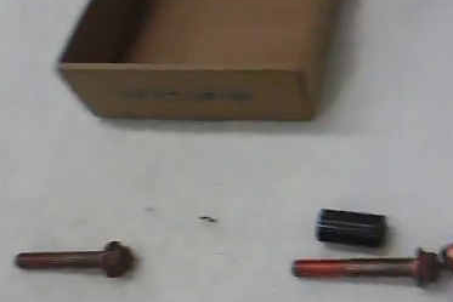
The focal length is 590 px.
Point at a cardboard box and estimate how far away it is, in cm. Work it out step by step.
Position in the image: (208, 32)
Edge pixels: (72, 33), (334, 33)
Size in pixels = 334 - 72 = 262 px
Real size ≈ 15.9 cm
Depth = focal length × real size / size in pixels = 590 × 15.9 / 262 = 35.8 cm
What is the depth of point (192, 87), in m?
0.339
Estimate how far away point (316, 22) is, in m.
0.336
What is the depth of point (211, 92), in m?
0.340
